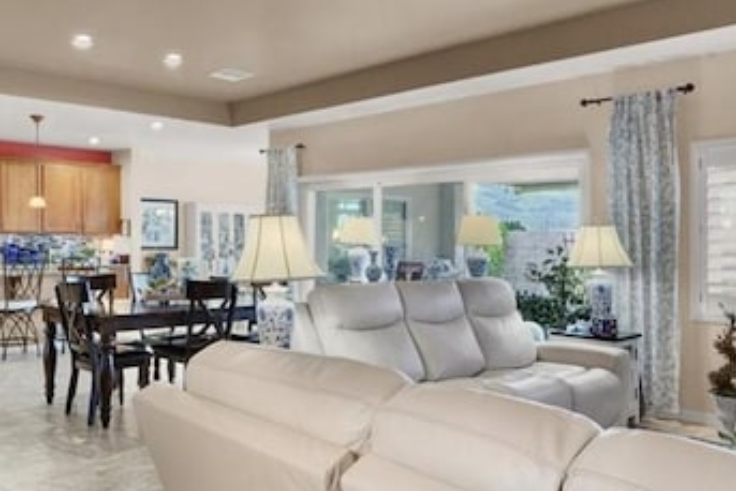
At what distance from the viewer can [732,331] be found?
4942 millimetres

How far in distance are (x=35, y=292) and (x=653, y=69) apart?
6456 millimetres

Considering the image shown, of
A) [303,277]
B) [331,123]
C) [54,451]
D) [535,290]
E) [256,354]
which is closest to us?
[256,354]

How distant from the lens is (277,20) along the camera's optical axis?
188 inches

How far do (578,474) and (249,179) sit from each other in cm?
1077

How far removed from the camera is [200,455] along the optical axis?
1.58 meters

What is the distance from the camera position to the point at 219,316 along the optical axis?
16.5 feet

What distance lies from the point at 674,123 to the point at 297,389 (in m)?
4.56

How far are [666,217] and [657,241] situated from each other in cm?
18

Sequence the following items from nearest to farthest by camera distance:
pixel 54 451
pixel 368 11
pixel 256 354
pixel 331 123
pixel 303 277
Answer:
pixel 256 354 → pixel 303 277 → pixel 54 451 → pixel 368 11 → pixel 331 123

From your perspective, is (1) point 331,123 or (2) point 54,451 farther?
(1) point 331,123

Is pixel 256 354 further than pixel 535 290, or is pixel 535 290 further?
pixel 535 290

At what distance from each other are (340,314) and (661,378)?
9.05 ft

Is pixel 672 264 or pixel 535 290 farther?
pixel 535 290

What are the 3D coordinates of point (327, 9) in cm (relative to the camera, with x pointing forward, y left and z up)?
(460, 28, 156)

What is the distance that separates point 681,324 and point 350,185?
360 cm

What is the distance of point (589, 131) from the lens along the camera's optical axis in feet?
18.9

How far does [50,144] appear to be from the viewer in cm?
911

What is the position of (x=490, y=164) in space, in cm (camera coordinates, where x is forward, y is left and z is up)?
(639, -105, 73)

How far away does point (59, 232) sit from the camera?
30.7ft

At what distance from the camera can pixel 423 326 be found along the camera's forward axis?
160 inches

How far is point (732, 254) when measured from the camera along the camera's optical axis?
5106 millimetres

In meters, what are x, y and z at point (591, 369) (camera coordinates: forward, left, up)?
(4.41, -1.30, -0.74)
